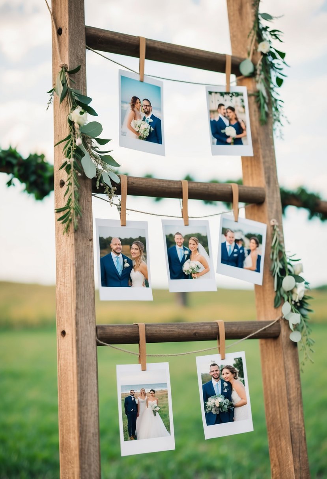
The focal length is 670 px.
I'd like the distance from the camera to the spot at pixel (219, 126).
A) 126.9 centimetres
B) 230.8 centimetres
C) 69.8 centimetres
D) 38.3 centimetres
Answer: A) 126.9 centimetres
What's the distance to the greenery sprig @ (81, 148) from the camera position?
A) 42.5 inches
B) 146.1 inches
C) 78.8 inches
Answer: A) 42.5 inches
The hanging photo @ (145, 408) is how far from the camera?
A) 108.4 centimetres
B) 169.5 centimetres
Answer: A) 108.4 centimetres
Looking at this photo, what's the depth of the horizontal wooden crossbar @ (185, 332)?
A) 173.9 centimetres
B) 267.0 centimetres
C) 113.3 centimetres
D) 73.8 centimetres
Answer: C) 113.3 centimetres
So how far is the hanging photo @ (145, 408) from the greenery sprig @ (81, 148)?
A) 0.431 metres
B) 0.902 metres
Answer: A) 0.431 metres
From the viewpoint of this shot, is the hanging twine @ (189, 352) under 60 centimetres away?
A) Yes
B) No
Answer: B) No
